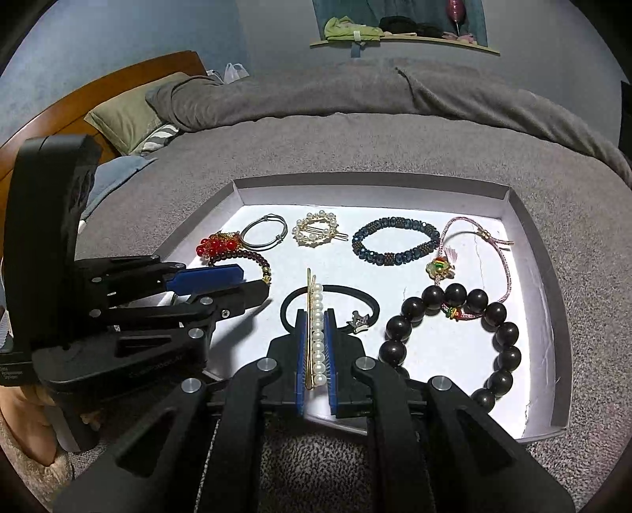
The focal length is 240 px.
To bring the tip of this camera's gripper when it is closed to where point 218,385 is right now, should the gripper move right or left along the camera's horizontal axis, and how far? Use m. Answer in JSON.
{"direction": "left", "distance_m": 0.033}

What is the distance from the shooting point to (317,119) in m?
0.529

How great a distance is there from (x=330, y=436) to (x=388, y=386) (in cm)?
5.5

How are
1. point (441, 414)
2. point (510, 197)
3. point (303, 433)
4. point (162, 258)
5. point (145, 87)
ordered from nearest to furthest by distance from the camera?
1. point (441, 414)
2. point (303, 433)
3. point (510, 197)
4. point (162, 258)
5. point (145, 87)

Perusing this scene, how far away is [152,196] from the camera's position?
39.9 cm

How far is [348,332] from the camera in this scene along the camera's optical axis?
13.6cm

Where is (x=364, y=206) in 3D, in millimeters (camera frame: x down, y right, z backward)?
(-49, 49, -223)

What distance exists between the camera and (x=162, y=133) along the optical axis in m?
0.801

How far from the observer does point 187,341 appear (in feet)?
0.276

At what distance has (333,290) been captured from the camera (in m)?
0.160

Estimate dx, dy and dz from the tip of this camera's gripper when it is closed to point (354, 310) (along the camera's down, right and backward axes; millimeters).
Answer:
(-5, 24, -14)

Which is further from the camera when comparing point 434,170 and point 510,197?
point 434,170

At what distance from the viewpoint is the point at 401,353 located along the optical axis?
0.109 meters

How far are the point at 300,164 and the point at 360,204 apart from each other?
157 mm

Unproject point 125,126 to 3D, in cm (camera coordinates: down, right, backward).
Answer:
(-60.7, -85.3, -73.5)

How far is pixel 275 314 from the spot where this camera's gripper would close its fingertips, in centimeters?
3.9

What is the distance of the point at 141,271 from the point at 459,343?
199mm

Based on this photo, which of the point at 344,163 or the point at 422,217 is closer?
the point at 422,217

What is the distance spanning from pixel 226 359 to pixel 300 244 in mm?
110

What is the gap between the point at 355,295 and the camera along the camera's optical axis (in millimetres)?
153

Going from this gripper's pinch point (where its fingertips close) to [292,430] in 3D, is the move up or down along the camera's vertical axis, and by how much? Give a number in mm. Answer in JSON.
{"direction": "down", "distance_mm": 49}

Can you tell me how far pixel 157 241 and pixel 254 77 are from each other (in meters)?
1.136

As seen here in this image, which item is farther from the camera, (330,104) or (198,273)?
(330,104)

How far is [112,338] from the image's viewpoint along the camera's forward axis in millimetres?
69

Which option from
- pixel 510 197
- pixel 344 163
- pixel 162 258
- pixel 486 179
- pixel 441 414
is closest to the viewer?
pixel 441 414

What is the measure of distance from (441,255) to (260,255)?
0.143 m

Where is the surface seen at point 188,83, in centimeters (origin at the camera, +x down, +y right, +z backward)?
(-85.4, -60.2, -83.3)
